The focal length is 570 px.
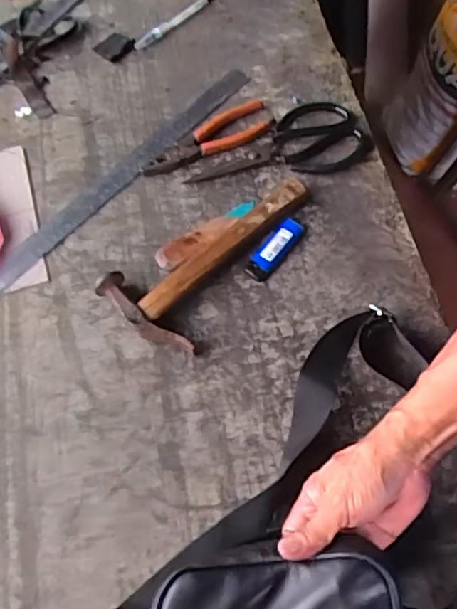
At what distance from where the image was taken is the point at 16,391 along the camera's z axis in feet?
1.861

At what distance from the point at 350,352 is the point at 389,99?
1421 millimetres

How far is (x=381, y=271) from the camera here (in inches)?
23.57

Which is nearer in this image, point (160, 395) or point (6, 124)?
point (160, 395)

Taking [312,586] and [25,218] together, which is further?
[25,218]

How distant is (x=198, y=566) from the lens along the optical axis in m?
0.441

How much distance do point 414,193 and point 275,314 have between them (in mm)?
1207

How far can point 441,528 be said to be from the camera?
48.7 cm

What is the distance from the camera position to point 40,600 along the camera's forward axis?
489 millimetres

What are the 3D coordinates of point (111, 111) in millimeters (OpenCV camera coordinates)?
(-145, -242, 713)

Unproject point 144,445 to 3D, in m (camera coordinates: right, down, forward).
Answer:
(-0.074, 0.126, 0.536)

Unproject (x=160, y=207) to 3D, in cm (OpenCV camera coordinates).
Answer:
(-7.6, -11.1, 65.1)

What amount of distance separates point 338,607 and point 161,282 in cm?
32.7

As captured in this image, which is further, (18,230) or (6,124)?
(6,124)

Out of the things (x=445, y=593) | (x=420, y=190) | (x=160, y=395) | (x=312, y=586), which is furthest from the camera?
(x=420, y=190)

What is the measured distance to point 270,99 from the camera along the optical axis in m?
0.707

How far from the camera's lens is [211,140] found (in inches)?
26.43

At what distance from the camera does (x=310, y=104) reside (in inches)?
27.35

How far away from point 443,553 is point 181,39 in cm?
67.9

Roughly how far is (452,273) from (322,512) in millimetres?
1192

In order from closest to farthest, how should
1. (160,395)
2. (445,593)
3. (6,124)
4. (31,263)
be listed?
(445,593) < (160,395) < (31,263) < (6,124)

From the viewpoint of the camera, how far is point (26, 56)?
760mm

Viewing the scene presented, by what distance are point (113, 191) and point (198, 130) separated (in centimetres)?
12.5
